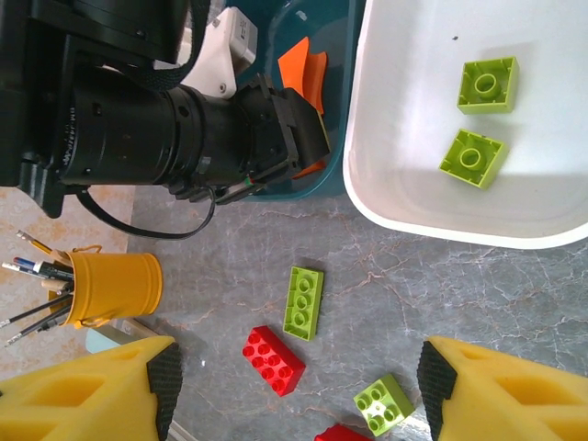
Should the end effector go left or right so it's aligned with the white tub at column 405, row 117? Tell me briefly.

Right.

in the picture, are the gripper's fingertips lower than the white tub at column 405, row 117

Yes.

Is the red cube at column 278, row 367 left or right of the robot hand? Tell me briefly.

From what I can see, left.

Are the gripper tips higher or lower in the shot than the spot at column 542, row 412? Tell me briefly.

In the shot, the gripper tips appear higher than the spot at column 542, row 412.

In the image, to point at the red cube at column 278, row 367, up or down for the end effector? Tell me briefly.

Needs to go down.

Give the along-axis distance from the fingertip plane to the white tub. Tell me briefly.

233 millimetres along the approach axis.

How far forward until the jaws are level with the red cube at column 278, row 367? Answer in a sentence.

It's 174 millimetres.

